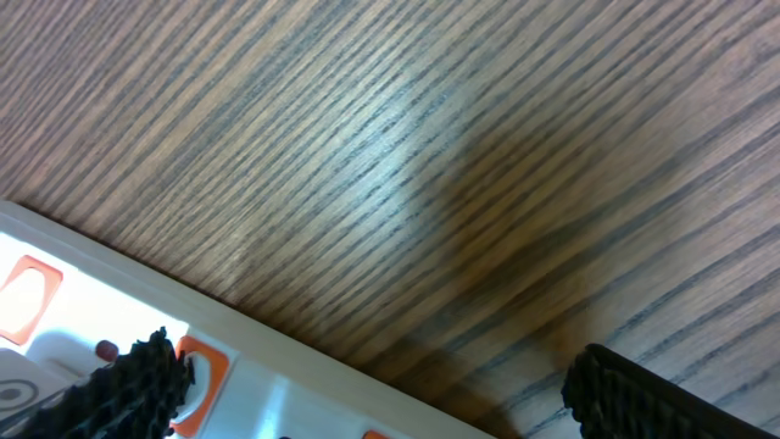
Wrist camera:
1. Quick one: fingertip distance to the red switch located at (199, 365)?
I estimate 1.9 in.
